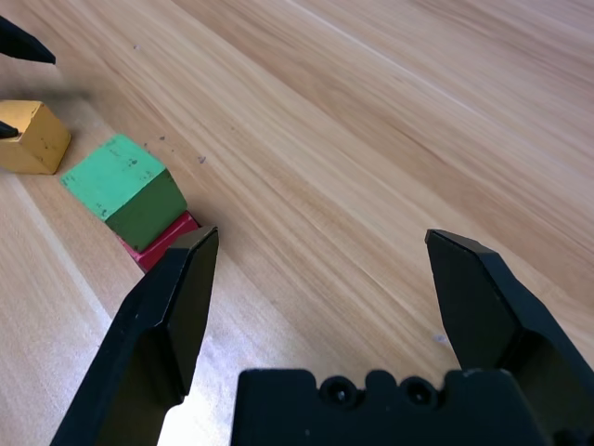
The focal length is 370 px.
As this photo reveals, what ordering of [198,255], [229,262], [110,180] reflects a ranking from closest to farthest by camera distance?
[198,255] < [110,180] < [229,262]

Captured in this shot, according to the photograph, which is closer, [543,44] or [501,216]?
[501,216]

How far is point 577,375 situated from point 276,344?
0.536 ft

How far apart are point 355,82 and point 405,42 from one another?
0.07 metres

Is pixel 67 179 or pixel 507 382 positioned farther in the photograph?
pixel 67 179

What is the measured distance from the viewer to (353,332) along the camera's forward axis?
0.21 meters

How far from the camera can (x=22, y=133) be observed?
0.25 meters

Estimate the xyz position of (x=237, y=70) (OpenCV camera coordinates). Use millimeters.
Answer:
(-49, -137, 329)

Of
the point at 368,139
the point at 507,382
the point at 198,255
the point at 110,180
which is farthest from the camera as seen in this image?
the point at 368,139

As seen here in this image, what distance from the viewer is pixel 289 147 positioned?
282 millimetres

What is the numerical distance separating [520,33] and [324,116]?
207 millimetres

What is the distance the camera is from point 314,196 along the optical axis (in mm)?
260

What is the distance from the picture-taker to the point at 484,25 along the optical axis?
0.34 meters

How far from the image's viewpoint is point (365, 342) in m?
0.21

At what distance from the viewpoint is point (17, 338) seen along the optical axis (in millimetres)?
221

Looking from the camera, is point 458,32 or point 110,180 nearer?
point 110,180

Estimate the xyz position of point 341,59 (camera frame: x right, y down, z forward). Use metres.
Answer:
(0.044, -0.146, 0.328)

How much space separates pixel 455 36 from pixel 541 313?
0.34m

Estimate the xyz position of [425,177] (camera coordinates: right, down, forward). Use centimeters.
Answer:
(9.6, -3.2, 26.3)

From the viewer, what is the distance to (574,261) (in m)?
0.23

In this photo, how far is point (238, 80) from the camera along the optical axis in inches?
12.66

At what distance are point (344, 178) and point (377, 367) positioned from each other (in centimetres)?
12.9

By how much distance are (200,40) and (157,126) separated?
0.11 metres
